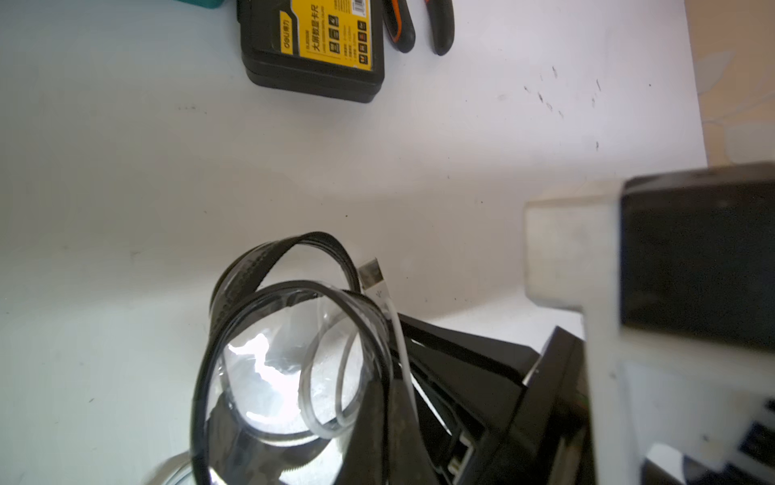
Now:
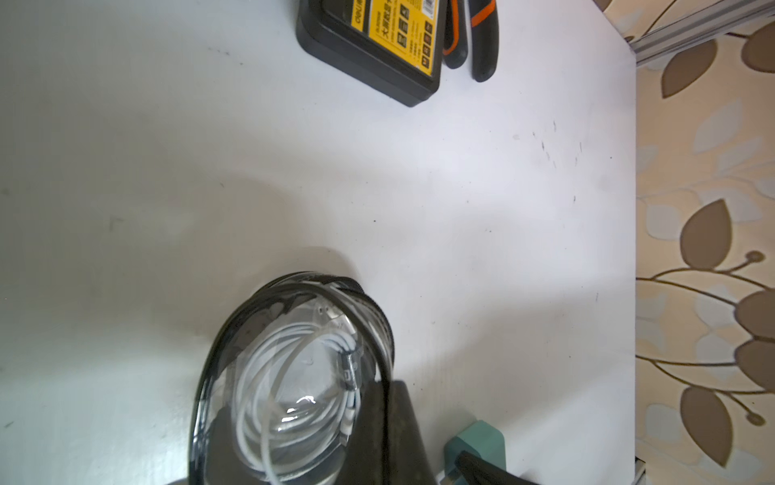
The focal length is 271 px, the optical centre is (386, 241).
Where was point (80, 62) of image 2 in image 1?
[91, 147]
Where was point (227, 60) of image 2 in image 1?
[192, 112]
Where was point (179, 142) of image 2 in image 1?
[166, 187]
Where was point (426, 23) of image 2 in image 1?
[359, 22]
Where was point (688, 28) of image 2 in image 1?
out of view
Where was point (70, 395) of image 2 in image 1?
[122, 381]
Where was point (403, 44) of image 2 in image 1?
[337, 50]
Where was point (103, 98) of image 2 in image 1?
[109, 168]
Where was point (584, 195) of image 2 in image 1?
[611, 137]
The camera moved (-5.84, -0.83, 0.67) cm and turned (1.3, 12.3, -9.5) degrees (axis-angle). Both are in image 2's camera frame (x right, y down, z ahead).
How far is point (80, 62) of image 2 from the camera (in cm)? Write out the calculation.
Same point in image 1: (91, 147)
Lens distortion: small, but non-square pixels can throw off triangulation
Depth by eye ≈ 10.2 cm
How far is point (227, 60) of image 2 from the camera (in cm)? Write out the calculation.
Same point in image 1: (192, 112)
Lens distortion: small, but non-square pixels can throw off triangulation
Depth by eye ≈ 12.9 cm
